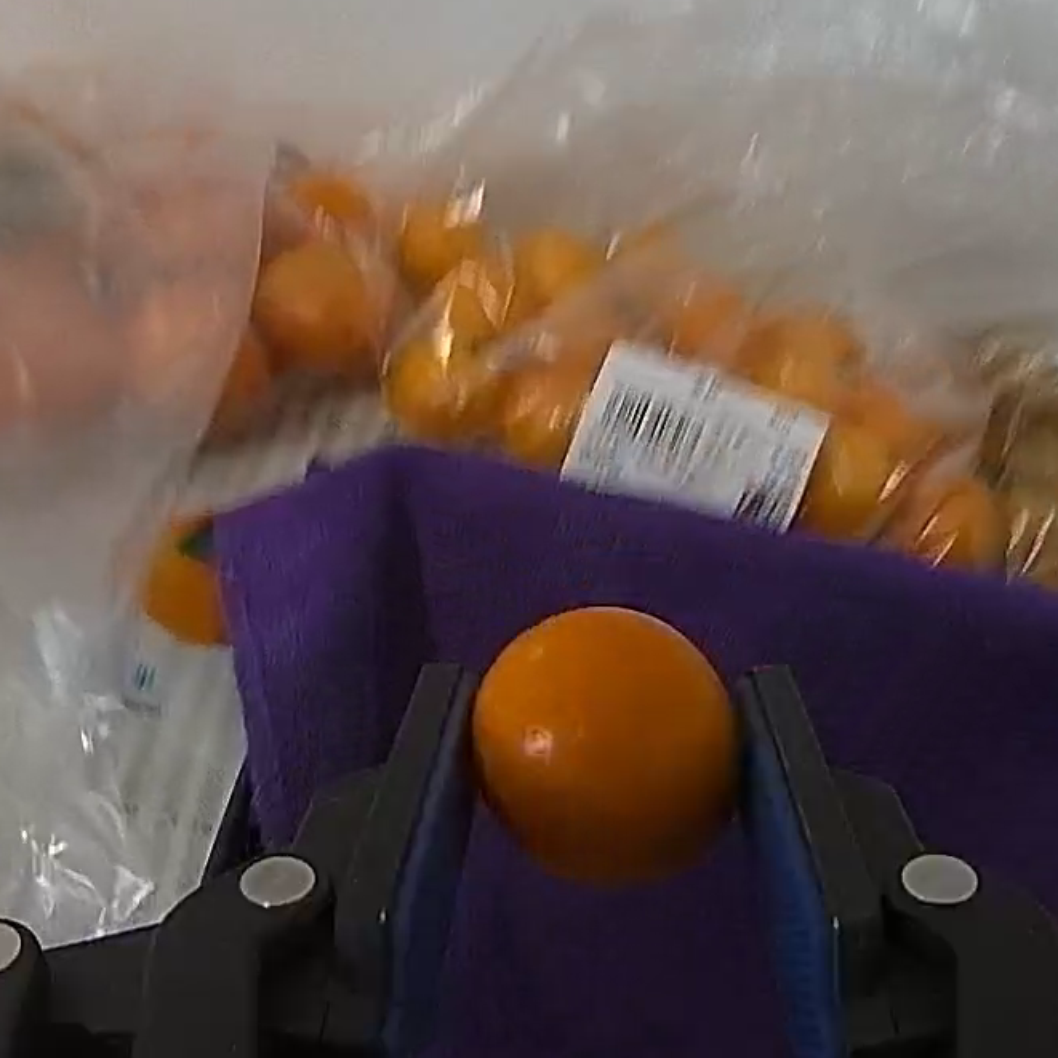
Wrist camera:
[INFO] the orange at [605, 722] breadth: 1.1 in
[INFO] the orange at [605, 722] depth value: 4.0 in
